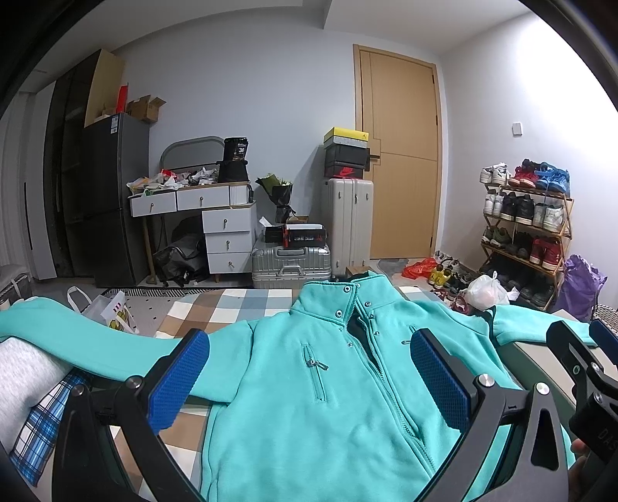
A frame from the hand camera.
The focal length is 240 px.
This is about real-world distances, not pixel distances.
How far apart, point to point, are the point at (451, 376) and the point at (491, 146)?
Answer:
2.049 meters
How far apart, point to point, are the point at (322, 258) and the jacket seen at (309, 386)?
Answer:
1.038 meters
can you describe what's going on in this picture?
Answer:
a teal zip-up jacket is spread out in front of a black gripper, with a checkered cloth under part of it. behind it is a lived-in room with a white desk, some suitcases, a closed wooden door and a rack full of shoes.
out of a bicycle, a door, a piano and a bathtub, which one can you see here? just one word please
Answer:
door
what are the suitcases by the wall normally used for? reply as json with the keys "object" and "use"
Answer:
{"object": "suitcase", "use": "carrying clothes and belongings when travelling"}
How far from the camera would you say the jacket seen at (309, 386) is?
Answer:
0.303 meters
